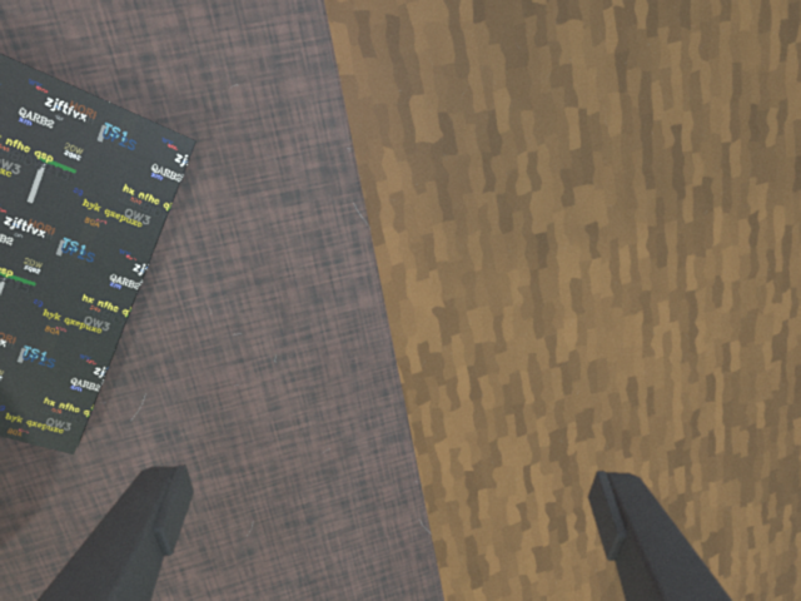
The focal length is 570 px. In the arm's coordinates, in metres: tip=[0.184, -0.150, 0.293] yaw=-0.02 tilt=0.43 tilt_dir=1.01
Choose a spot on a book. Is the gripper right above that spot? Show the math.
Book: pixel (71, 244)
Going straight down, the gripper lands at: (301, 255)
Offset right in the picture ≈ -0.125 m
Offset up in the picture ≈ 0.011 m
Picture right, in the arm's axes = (cos(yaw), sin(yaw)) = (cos(-0.02), sin(-0.02)) = (1.000, -0.020)
Picture up, in the arm's axes = (-sin(yaw), cos(yaw)) = (0.020, 1.000)
Move = offset right · picture right + offset up · picture up = -0.125 · (1.000, -0.020) + 0.011 · (0.020, 1.000) = (-0.125, 0.013) m
New position = tip + move = (0.184, -0.150) + (-0.125, 0.013) = (0.059, -0.137) m
Length of the move = √((-0.125)² + 0.013²) = 0.126 m
Lined up (within 0.02 m)? 0.126 ≥ 0.02, so no
